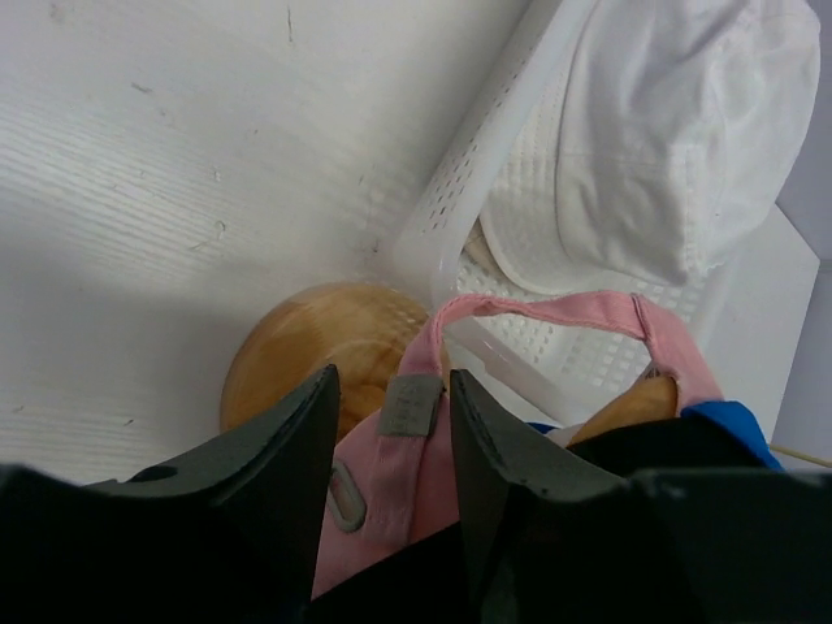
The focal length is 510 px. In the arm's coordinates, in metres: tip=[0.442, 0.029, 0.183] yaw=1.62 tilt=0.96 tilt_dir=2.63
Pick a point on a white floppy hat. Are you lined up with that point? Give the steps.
White floppy hat: pixel (657, 148)
Spot straight below the gripper: (228, 318)
Gap right in the image ≈ 0.175 m
Gap up in the image ≈ 0.090 m
Image right, in the arm's axes = (cos(yaw), sin(yaw)) = (cos(1.62), sin(1.62)) = (-0.049, 0.999)
Image up, in the arm's axes = (-sin(yaw), cos(yaw)) = (-0.999, -0.049)
Move = gap right × image right + gap up × image up = 0.175 × (-0.049, 0.999) + 0.090 × (-0.999, -0.049) = (-0.098, 0.170) m
Target = tip + move = (0.442, 0.029) + (-0.098, 0.170) = (0.344, 0.199) m
Distance to move = √((-0.098)² + 0.170²) = 0.196 m
Lined up (within 0.02 m)? 0.196 ≥ 0.02, so no
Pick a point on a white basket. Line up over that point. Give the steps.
White basket: pixel (567, 371)
Spot straight below the gripper: (228, 318)
Gap right in the image ≈ 0.273 m
Gap up in the image ≈ -0.062 m
Image right, in the arm's axes = (cos(yaw), sin(yaw)) = (cos(1.62), sin(1.62)) = (-0.049, 0.999)
Image up, in the arm's axes = (-sin(yaw), cos(yaw)) = (-0.999, -0.049)
Move = gap right × image right + gap up × image up = 0.273 × (-0.049, 0.999) + (-0.062) × (-0.999, -0.049) = (0.049, 0.276) m
Target = tip + move = (0.442, 0.029) + (0.049, 0.276) = (0.491, 0.305) m
Distance to move = √(0.049² + 0.276²) = 0.280 m
Lined up before moving (within 0.02 m)? 0.280 ≥ 0.02, so no
